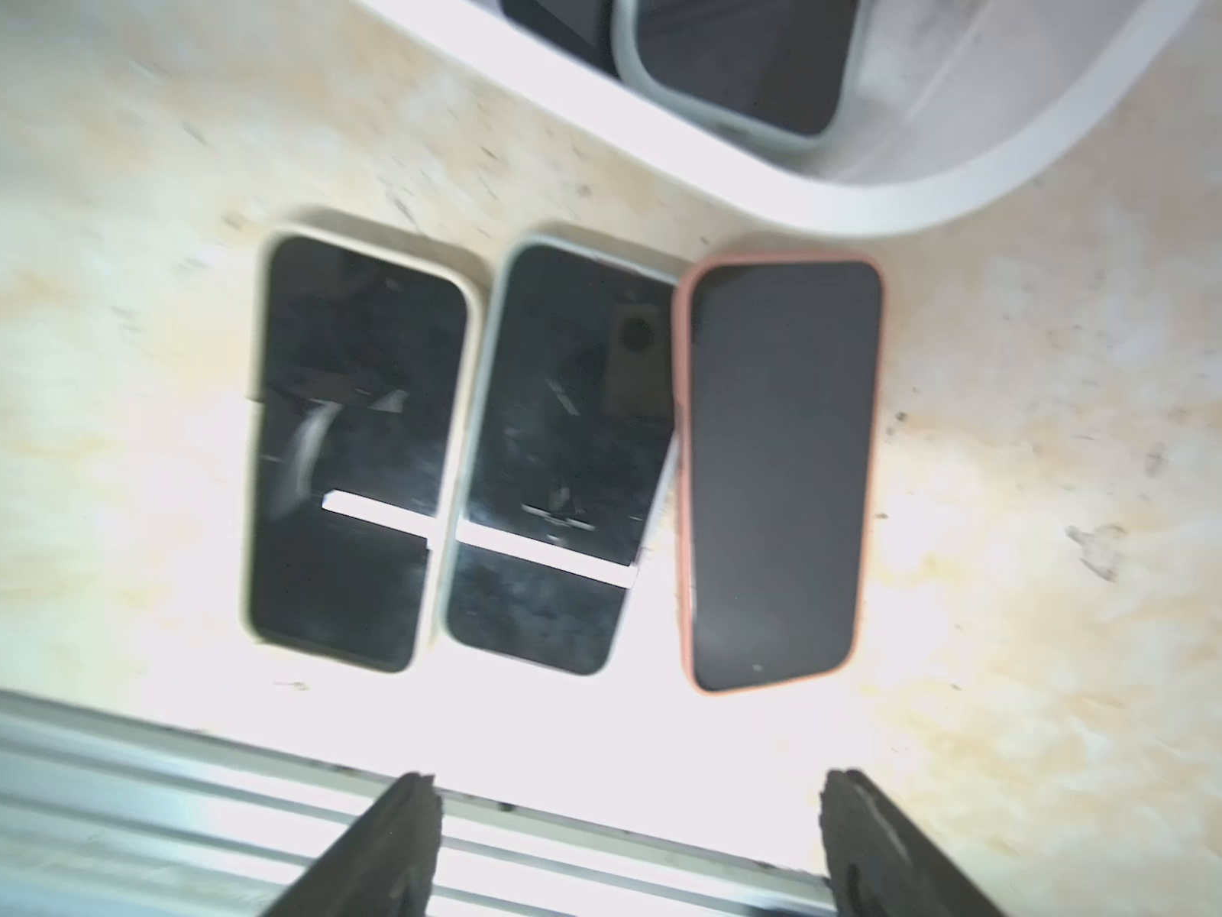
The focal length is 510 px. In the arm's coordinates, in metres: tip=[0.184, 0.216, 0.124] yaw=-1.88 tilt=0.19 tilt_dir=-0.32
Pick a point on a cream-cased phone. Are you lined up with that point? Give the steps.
Cream-cased phone: pixel (361, 452)
Where the gripper would land: (636, 542)
Error right in the image ~ -0.101 m
Error up in the image ~ 0.033 m
Image right, in the arm's axes = (cos(yaw), sin(yaw)) = (cos(-1.88), sin(-1.88)) = (-0.304, -0.953)
Image up, in the arm's axes = (-sin(yaw), cos(yaw)) = (0.953, -0.304)
Move = error right * image right + error up * image up = -0.101 * (-0.304, -0.953) + 0.033 * (0.953, -0.304) = (0.062, 0.086) m
New position = tip + move = (0.184, 0.216) + (0.062, 0.086) = (0.246, 0.302) m
Length of the move = sqrt(0.062**2 + 0.086**2) = 0.106 m
Lined up (within 0.02 m)? 0.106 >= 0.02, so no
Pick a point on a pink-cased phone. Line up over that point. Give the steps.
Pink-cased phone: pixel (781, 468)
Where the gripper would land: (636, 542)
Error right in the image ~ 0.054 m
Error up in the image ~ 0.029 m
Image right, in the arm's axes = (cos(yaw), sin(yaw)) = (cos(-1.88), sin(-1.88)) = (-0.304, -0.953)
Image up, in the arm's axes = (-sin(yaw), cos(yaw)) = (0.953, -0.304)
Move = error right * image right + error up * image up = 0.054 * (-0.304, -0.953) + 0.029 * (0.953, -0.304) = (0.011, -0.060) m
New position = tip + move = (0.184, 0.216) + (0.011, -0.060) = (0.195, 0.156) m
Length of the move = sqrt(0.011**2 + (-0.060)**2) = 0.061 m
Already lined up (within 0.02 m)? 0.061 >= 0.02, so no
